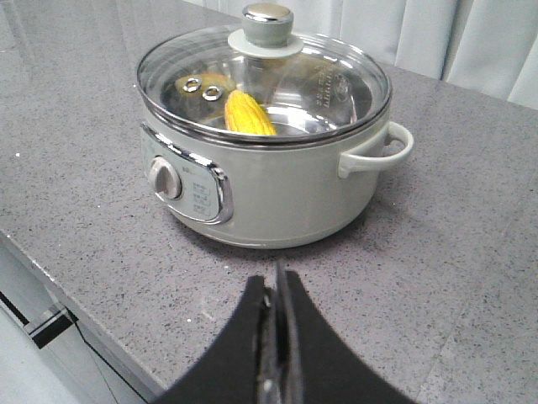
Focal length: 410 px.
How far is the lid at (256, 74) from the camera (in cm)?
39.8
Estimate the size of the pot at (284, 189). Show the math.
Physical span ≈ 24.4 cm
Opposite edges: (148, 180), (387, 78)
Span in the image = sqrt((387 - 148)^2 + (180 - 78)^2) = 260 px
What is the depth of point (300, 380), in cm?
6.8
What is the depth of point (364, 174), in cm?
36.9
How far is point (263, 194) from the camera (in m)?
0.340
